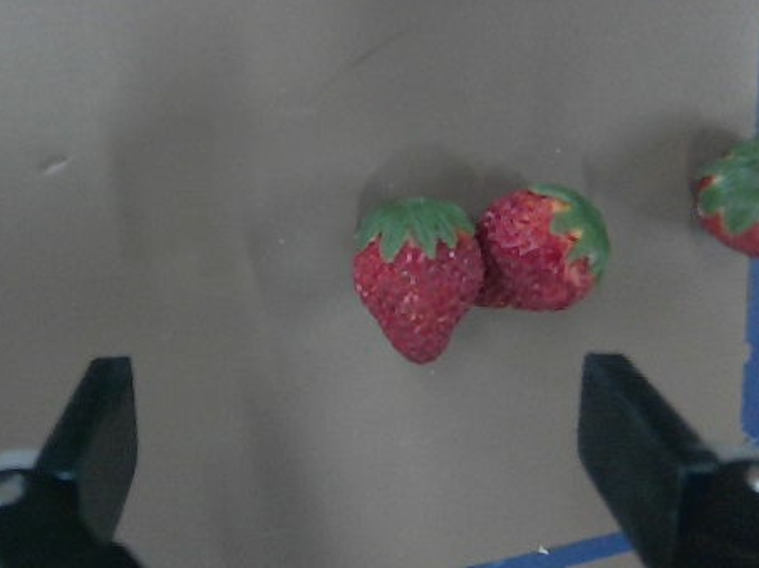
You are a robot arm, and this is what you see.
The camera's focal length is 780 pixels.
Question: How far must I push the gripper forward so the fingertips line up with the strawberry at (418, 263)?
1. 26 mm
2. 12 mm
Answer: 1

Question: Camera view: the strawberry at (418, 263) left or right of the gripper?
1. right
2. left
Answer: 1

